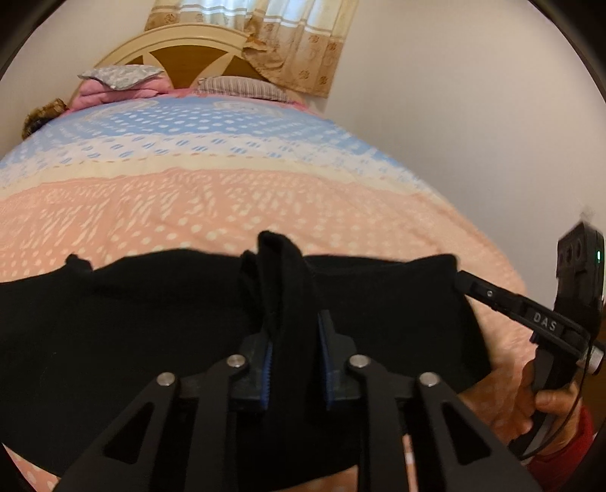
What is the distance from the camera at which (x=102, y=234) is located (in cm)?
17.9

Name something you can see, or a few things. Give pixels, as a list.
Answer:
- grey patterned pillows (121, 72)
- cream wooden headboard (182, 42)

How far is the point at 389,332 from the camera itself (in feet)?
0.51

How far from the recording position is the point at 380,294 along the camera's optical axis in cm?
17.4

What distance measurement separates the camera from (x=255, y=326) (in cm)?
12.6

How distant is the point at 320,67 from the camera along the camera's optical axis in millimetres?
1404

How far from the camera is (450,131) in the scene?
1.08 m

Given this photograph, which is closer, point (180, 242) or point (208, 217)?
point (180, 242)

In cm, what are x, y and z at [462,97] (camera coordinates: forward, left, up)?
(90.1, -102.9, 99.5)

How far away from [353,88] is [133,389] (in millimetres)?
2292

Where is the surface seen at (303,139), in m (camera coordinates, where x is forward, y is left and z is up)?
(0.603, -0.022, 0.337)

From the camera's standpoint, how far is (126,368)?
3.39 inches

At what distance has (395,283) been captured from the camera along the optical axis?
18.4 centimetres

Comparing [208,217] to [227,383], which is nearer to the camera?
[227,383]

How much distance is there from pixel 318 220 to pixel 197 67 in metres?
1.70

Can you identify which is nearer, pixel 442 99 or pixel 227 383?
pixel 227 383

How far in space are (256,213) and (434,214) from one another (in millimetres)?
409

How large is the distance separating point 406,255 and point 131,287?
0.875 ft
